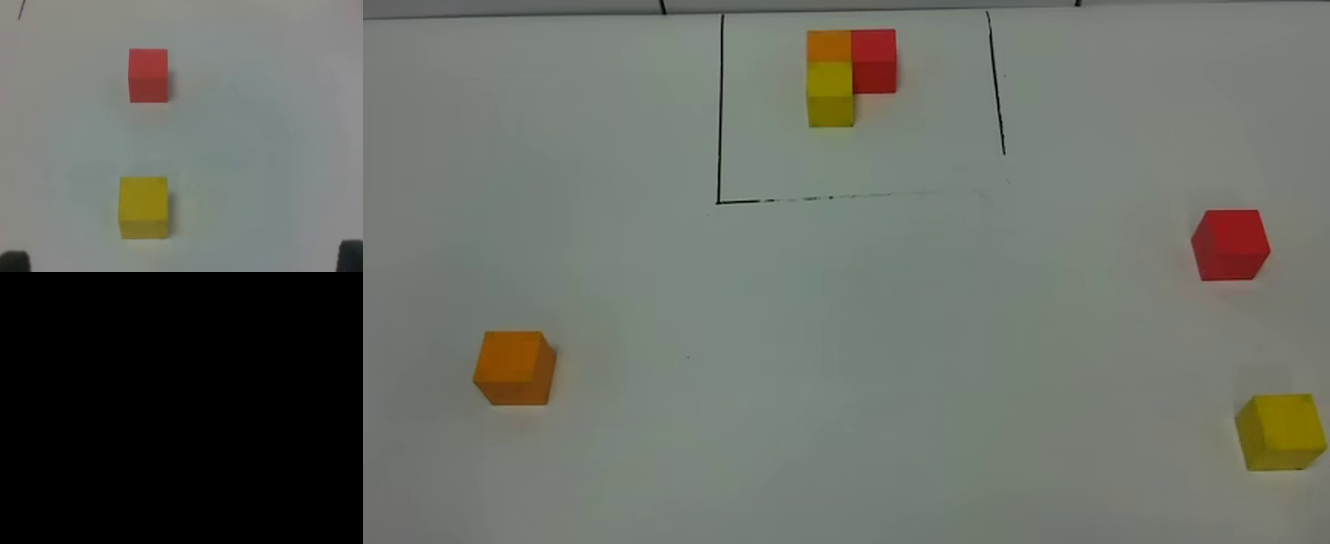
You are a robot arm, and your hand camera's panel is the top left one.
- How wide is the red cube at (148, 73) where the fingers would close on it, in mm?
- Around 39 mm.
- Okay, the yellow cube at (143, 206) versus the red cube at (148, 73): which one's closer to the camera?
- The yellow cube.
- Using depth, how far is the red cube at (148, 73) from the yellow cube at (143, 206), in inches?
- Around 5.8 in.
